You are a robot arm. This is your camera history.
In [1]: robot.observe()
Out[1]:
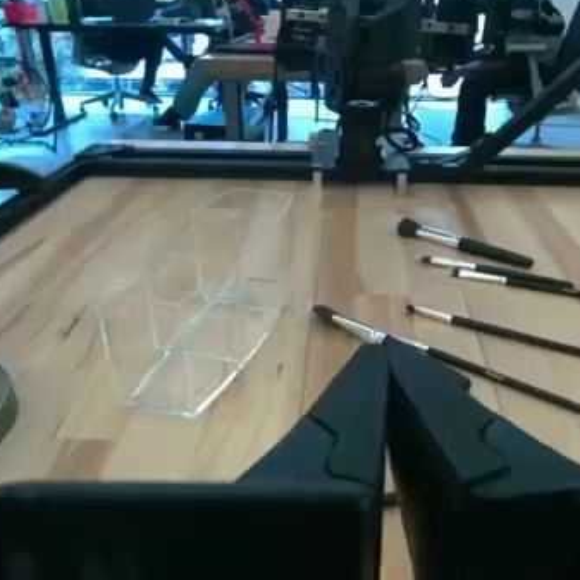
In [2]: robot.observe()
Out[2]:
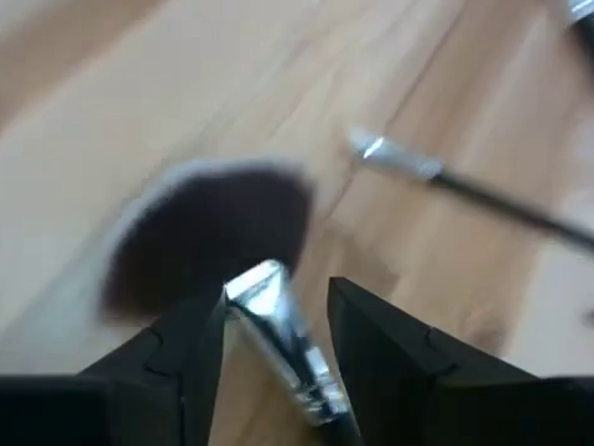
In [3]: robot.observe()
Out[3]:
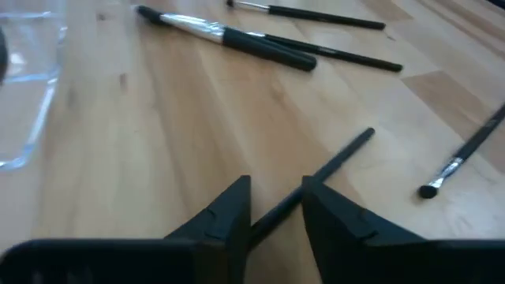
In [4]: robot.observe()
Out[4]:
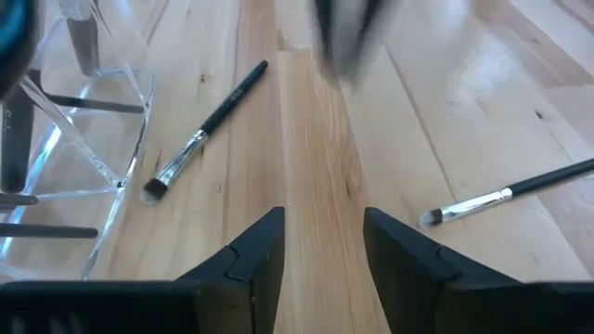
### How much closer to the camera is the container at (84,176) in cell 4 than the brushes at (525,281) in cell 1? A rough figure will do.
0.30 metres

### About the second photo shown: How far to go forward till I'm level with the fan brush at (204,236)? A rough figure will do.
~0.03 metres

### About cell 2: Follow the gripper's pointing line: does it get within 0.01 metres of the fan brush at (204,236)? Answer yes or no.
no

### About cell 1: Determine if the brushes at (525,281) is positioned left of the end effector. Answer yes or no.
no

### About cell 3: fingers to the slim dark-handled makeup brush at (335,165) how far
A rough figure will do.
~0.03 metres

